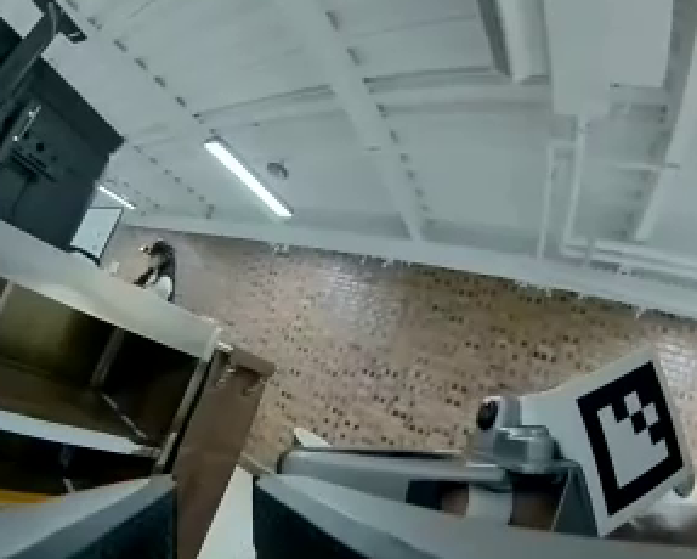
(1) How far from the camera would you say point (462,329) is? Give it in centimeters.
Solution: 322.0 cm
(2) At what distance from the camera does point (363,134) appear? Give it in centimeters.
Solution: 251.9 cm
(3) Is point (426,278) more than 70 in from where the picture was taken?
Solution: yes
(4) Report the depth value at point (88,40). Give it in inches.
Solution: 82.6 in
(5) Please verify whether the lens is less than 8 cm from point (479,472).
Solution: no
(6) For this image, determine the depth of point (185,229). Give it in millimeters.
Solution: 4642 mm
